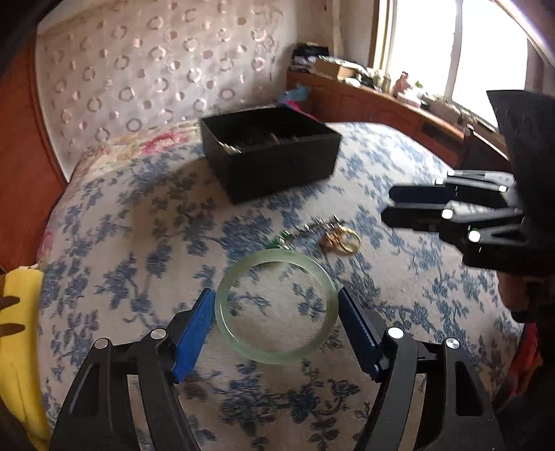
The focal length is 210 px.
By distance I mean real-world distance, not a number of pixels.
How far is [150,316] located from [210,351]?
0.052 metres

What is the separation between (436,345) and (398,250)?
0.126 m

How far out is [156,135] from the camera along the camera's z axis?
1003 millimetres

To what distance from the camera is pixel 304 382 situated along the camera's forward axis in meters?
0.106

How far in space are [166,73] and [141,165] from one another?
1.812m

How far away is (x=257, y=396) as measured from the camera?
9.9 cm

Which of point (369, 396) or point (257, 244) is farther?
point (257, 244)

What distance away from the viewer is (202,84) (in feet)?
4.963

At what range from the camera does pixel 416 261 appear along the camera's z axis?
0.168 m

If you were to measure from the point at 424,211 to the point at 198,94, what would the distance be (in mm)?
2108

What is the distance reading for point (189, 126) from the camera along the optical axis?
1.065 meters

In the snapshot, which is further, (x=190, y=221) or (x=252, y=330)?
(x=190, y=221)

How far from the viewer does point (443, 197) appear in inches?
5.31

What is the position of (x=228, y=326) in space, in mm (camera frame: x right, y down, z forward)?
(-28, 51, 112)

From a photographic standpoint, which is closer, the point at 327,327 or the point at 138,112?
the point at 327,327

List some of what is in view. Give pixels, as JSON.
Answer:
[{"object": "jade bangle", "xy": [276, 305]}]

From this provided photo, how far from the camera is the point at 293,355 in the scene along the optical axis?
102 mm

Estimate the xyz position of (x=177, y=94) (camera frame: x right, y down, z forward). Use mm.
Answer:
(-898, -1280, 1459)
